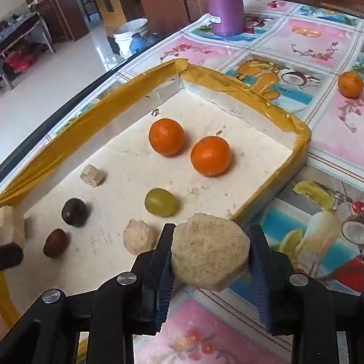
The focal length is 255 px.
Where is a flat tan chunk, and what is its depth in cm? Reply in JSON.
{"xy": [210, 257], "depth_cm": 9.7}
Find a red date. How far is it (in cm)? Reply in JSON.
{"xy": [55, 243], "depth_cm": 19.3}
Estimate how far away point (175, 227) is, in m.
0.110
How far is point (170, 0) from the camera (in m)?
1.277
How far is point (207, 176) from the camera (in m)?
0.226
